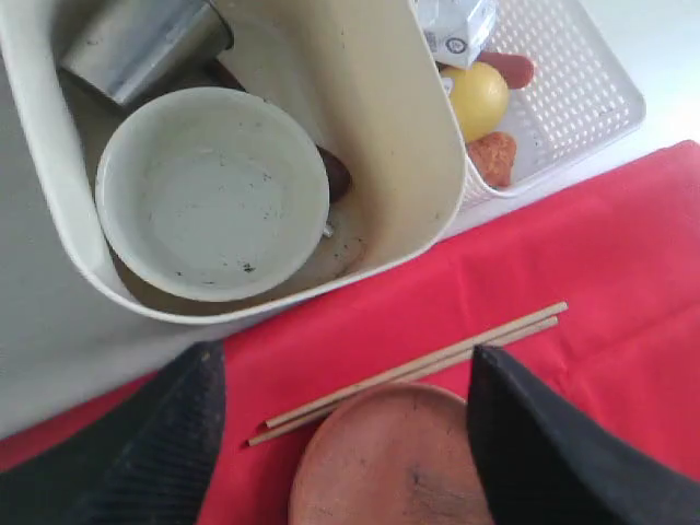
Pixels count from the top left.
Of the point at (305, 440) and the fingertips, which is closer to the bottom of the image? The point at (305, 440)
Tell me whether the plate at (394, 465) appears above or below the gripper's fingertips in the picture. Below
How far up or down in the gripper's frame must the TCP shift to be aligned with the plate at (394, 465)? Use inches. Down by 7.4 in
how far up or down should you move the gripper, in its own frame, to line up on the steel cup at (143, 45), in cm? Up by 6.6 cm
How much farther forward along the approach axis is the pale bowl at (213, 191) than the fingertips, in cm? 24.2 cm
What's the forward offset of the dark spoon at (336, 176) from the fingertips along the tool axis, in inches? 10.2 in
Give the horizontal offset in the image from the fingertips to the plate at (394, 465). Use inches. Right by 1.1 in
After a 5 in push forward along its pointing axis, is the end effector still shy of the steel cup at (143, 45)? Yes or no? Yes
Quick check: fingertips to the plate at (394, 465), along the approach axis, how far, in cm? 17.6 cm
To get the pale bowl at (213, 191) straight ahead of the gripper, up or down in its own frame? Down
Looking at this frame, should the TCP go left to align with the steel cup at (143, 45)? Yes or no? Yes
